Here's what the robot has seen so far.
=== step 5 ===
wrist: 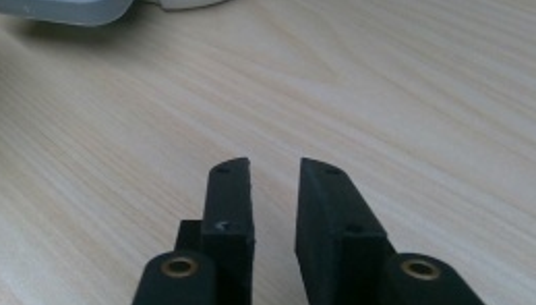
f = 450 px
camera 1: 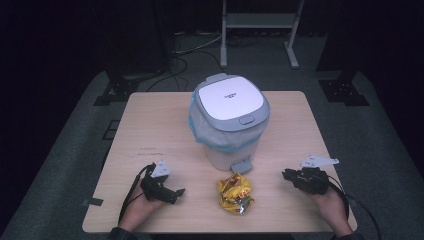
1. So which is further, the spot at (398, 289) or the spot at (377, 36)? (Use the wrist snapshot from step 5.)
The spot at (377, 36).
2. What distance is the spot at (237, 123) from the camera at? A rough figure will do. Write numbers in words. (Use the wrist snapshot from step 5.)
Seventeen centimetres.
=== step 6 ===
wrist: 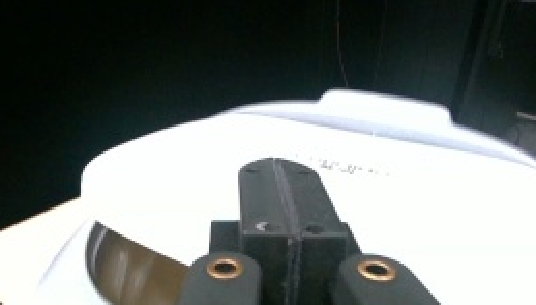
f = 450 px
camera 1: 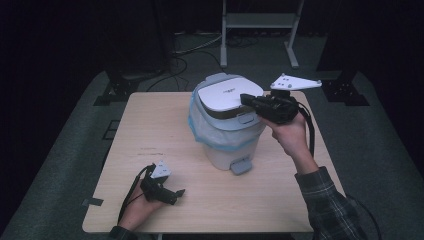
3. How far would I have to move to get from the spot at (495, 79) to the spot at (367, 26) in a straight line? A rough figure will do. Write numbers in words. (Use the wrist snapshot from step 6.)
Forty-seven centimetres.
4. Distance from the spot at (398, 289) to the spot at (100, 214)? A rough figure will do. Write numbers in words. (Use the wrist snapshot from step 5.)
Eleven centimetres.
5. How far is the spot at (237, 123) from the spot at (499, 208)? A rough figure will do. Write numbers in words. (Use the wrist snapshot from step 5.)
Nine centimetres.
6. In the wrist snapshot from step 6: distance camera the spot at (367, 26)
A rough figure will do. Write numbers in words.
One hundred fifty-eight centimetres.
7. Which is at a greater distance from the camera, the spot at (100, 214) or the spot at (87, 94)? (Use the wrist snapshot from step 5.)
The spot at (87, 94).
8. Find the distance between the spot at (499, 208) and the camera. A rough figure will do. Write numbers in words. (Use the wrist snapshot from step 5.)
Fifteen centimetres.
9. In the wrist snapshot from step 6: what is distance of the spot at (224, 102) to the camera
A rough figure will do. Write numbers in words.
One hundred forty-nine centimetres.
